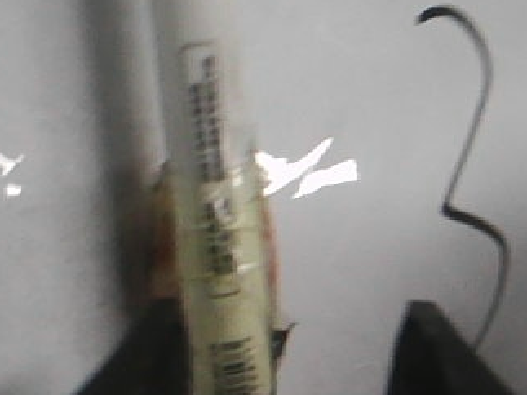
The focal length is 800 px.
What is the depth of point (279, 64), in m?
0.177
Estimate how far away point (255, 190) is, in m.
0.149
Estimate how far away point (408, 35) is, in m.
0.202
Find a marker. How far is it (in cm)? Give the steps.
Location: (201, 131)
Edges: (174, 209), (267, 198)
Size in pixels = √((267 - 174)² + (209 - 198)²) = 94 px
Real size ≈ 1.8 cm
Distance = focal length · real size / size in pixels = 800 · 1.8 / 94 = 15.3 cm
